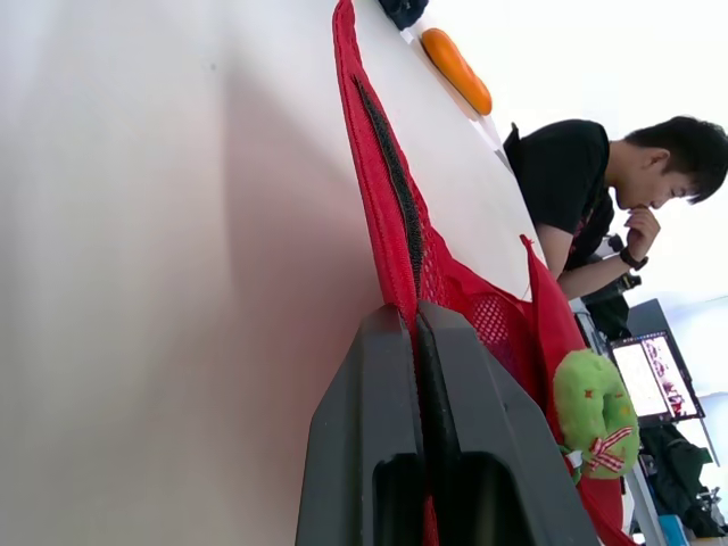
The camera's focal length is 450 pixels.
Operator: Camera distance of point (267, 125)?
[A] 8.7 cm [B] 6.1 cm [C] 17.8 cm [D] 12.5 cm
Robot: C
Operator: Point (588, 354) and point (149, 93): which is further from the camera?
[A] point (588, 354) [B] point (149, 93)
Robot: A
Operator: Tell me the distance from the viewpoint to point (214, 67).
[A] 11.1 cm [B] 16.2 cm
Robot: B
Operator: Of point (67, 374) and point (217, 369), which is a longer way from the camera?
[A] point (217, 369) [B] point (67, 374)
Robot: A
